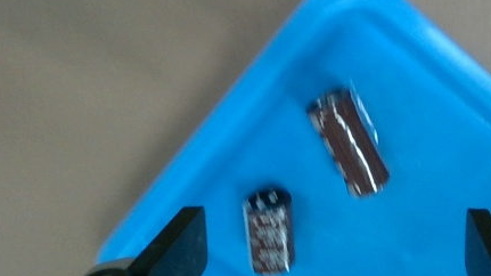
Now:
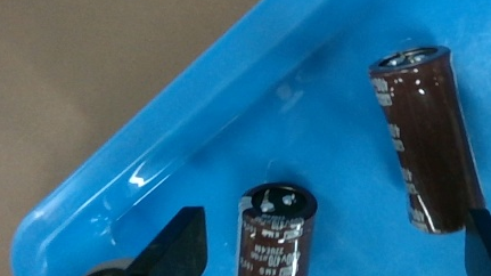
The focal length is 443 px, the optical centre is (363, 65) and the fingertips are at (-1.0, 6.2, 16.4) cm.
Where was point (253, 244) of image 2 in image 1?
[257, 228]
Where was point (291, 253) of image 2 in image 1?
[281, 230]
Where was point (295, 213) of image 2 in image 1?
[279, 204]
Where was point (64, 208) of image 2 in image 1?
[128, 231]
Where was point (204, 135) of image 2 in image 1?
[211, 167]
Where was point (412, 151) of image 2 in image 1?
[339, 153]
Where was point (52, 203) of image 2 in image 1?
[119, 229]
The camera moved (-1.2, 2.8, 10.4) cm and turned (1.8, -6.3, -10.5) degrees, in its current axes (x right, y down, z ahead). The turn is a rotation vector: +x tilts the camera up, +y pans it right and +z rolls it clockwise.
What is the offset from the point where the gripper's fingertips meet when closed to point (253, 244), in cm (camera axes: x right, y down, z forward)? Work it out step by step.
Match in image 1: (257, 228)
Lens distortion: small, but the shift is too small to rely on once the turn is undone
Depth by eye: about 16.5 cm
Right of the camera = (x - centre x) * depth / focal length = (253 - 363) * 16.5 / 443 = -4.1 cm
Down from the camera = (y - centre y) * depth / focal length = (244 - 65) * 16.5 / 443 = 6.7 cm
Offset = (right, down, depth) - fingertips = (-4.1, 6.7, 16.5) - (-1.0, 6.2, 16.4) = (-3.1, 0.5, 0.1) cm
Between the fingers? maybe
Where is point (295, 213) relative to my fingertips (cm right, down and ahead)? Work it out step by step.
Match in image 1: (279, 204)
Lens distortion: small, but the shift is too small to rely on once the turn is undone
Depth by eye: about 17.0 cm
Right of the camera = (x - centre x) * depth / focal length = (295 - 363) * 17.0 / 443 = -2.6 cm
Down from the camera = (y - centre y) * depth / focal length = (213 - 65) * 17.0 / 443 = 5.7 cm
Offset = (right, down, depth) - fingertips = (-2.6, 5.7, 17.0) - (-1.0, 6.2, 16.4) = (-1.6, -0.5, 0.6) cm
Between the fingers? maybe
